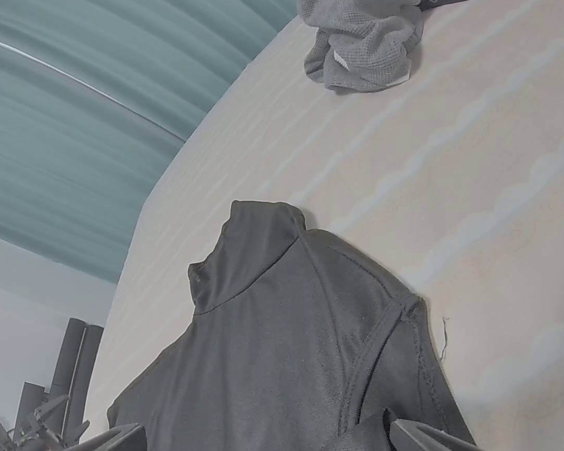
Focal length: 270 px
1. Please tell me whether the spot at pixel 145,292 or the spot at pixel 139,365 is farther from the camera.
spot at pixel 145,292
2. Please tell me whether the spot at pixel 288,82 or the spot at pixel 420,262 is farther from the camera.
spot at pixel 288,82
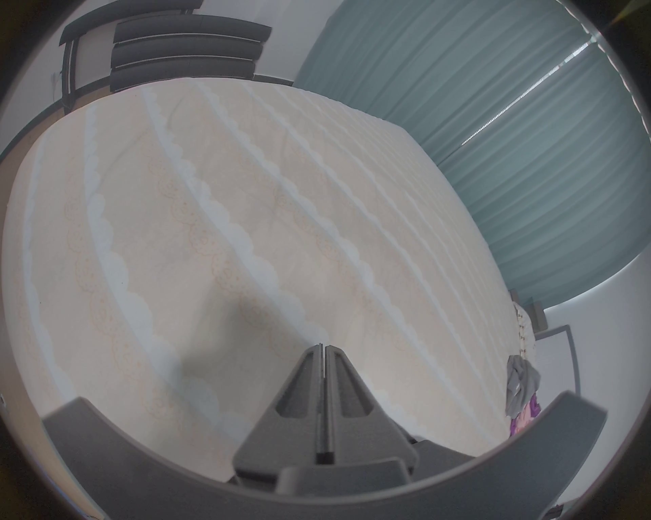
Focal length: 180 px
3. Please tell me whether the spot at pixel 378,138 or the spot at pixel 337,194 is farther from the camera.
spot at pixel 378,138
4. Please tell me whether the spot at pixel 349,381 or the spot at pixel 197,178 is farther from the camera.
spot at pixel 197,178
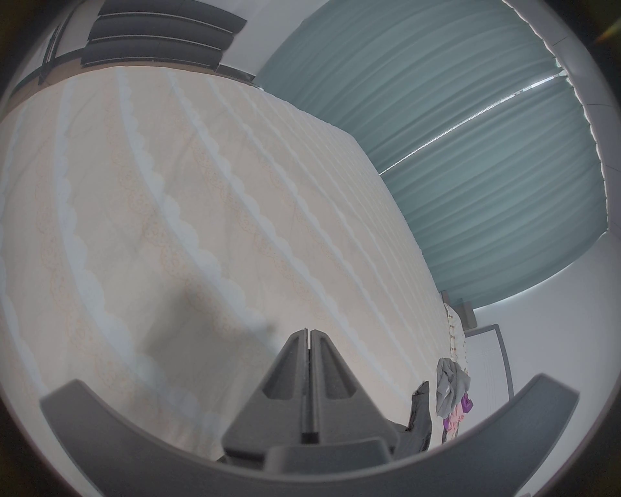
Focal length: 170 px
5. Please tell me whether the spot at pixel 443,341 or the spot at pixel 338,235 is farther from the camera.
spot at pixel 443,341
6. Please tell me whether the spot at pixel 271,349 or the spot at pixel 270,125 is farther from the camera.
spot at pixel 270,125
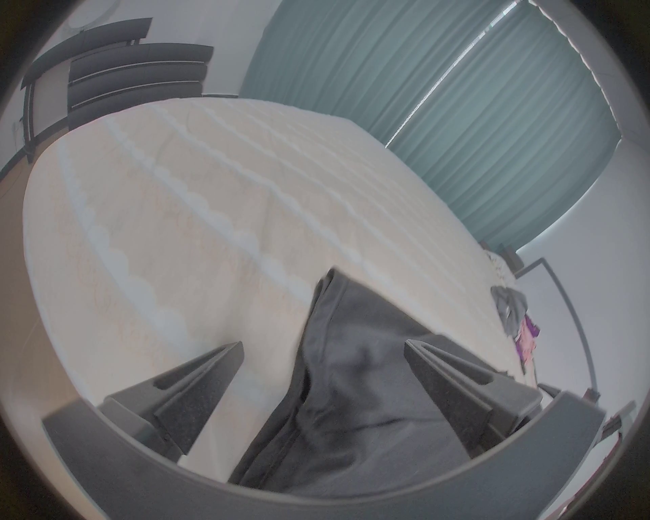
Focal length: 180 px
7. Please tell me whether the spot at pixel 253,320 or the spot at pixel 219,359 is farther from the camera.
spot at pixel 253,320
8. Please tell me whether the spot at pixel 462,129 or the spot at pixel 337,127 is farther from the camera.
spot at pixel 462,129
